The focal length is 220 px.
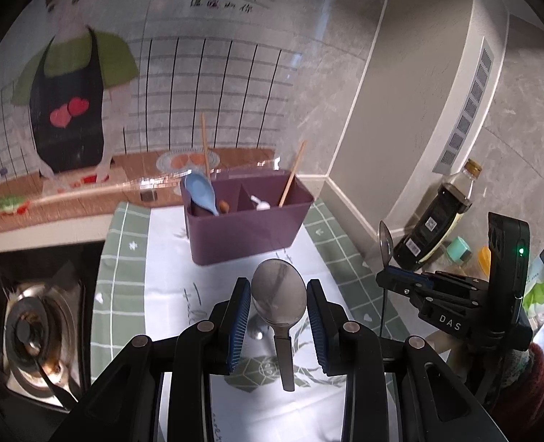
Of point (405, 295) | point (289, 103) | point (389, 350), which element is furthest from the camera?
point (289, 103)

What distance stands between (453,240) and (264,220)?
0.394 metres

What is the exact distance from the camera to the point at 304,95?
14.05 inches

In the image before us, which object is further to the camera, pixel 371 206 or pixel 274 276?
pixel 371 206

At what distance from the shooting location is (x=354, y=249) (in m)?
0.412

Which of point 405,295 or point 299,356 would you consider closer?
point 405,295

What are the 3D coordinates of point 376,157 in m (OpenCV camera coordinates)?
(0.195, -0.120, 0.371)

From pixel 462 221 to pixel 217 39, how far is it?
59.3 cm

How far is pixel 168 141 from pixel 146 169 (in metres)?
0.068

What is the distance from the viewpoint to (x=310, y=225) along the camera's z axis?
453 mm

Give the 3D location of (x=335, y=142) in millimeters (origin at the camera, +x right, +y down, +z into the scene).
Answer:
(140, -174, 457)

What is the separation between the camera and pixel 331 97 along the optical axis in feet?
1.229

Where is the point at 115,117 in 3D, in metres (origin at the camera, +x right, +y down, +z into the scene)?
(-0.252, -0.166, 0.261)

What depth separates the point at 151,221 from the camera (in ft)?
1.208

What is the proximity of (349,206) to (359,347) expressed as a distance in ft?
1.363

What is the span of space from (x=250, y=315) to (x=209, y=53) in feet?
1.275

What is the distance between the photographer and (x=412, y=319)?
0.319 meters

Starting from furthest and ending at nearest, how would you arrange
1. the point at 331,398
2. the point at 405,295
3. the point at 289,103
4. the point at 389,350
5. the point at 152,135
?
the point at 289,103
the point at 152,135
the point at 331,398
the point at 405,295
the point at 389,350

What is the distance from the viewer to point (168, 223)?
0.374 meters

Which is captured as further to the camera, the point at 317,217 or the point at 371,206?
the point at 317,217

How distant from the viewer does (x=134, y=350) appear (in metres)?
0.055

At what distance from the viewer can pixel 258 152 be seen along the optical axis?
1.355 feet

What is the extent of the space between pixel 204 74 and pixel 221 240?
25.7 centimetres
